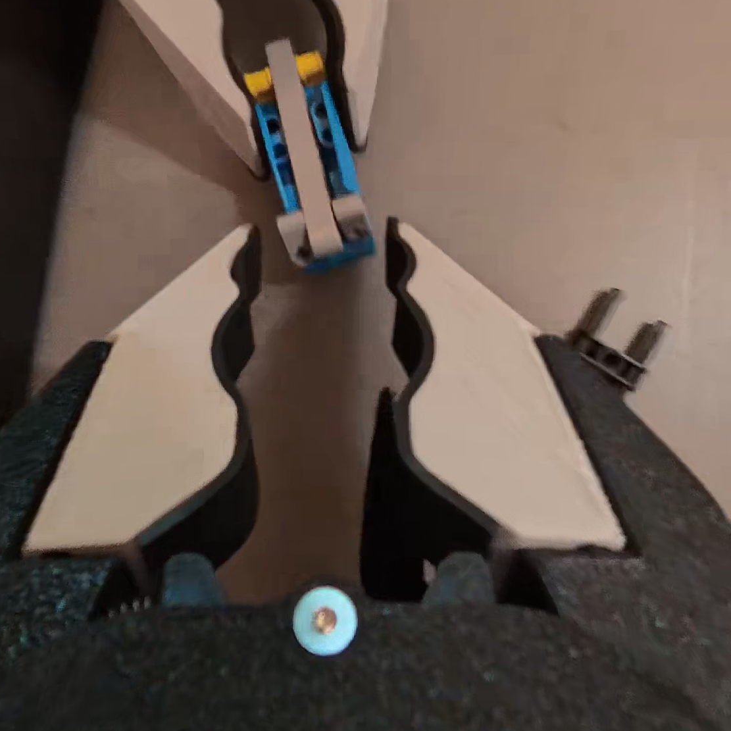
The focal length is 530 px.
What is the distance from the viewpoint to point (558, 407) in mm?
84

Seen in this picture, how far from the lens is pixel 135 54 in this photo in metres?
0.176

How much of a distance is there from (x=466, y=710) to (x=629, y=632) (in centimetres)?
2.1

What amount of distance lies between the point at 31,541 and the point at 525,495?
0.060 metres

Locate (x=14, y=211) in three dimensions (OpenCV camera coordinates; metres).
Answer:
(-0.119, -0.053, 0.164)

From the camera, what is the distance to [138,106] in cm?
17.6

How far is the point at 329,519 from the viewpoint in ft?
0.580

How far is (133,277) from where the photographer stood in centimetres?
17.8

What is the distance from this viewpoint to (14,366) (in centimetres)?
17.1

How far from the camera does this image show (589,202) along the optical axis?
0.172m

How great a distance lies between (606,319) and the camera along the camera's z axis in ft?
0.565

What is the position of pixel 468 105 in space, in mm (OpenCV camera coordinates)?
(35, -90, 172)

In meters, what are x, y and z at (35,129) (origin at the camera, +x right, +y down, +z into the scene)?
(-0.114, -0.082, 0.164)

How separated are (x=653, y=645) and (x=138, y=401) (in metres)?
0.070

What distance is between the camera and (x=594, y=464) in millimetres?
77
